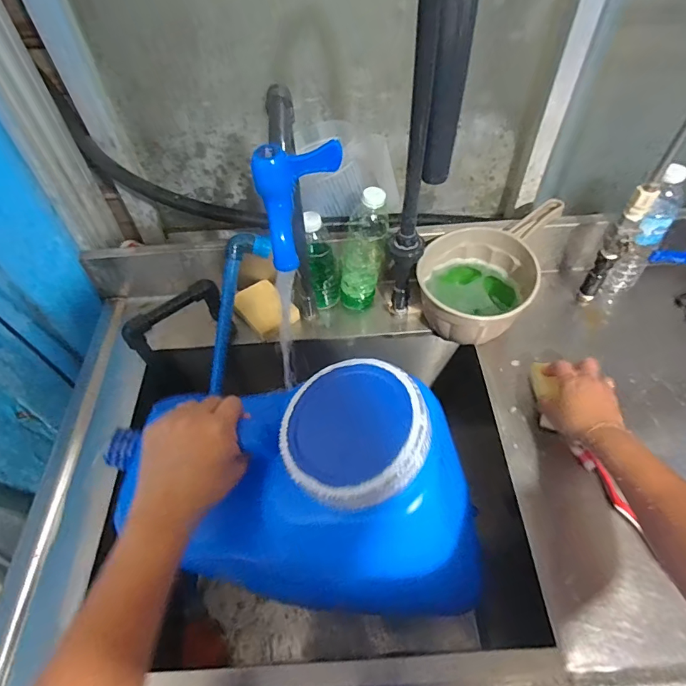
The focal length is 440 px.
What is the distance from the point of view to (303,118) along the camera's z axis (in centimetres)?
68.2

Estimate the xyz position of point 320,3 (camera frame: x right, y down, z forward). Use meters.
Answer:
(-0.030, -0.453, 0.588)

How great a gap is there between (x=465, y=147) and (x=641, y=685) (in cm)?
72.7

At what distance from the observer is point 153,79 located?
66.4 centimetres

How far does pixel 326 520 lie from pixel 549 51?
0.676 m

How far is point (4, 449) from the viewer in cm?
75.0

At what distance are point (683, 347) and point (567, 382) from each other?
0.246m

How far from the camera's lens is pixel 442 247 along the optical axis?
2.319 ft

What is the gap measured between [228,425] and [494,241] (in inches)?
20.20

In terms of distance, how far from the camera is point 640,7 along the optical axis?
2.669ft

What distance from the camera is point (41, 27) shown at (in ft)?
1.923

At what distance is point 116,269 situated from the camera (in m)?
0.741

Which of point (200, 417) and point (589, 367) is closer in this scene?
point (200, 417)

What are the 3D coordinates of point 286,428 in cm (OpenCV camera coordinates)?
(-4.7, 7.0, 36.3)

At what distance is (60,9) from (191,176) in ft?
0.869

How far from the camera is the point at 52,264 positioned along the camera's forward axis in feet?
2.513

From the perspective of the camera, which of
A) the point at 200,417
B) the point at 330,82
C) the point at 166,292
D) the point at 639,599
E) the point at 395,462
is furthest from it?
the point at 166,292

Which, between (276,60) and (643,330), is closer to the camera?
(276,60)

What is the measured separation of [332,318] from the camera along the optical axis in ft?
2.622

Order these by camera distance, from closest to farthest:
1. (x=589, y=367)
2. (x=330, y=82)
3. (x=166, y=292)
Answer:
(x=589, y=367) < (x=330, y=82) < (x=166, y=292)

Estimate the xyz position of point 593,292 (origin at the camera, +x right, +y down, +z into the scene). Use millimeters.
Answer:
(402, -81, 709)

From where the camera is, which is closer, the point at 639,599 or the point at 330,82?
the point at 639,599

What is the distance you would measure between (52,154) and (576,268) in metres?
0.873
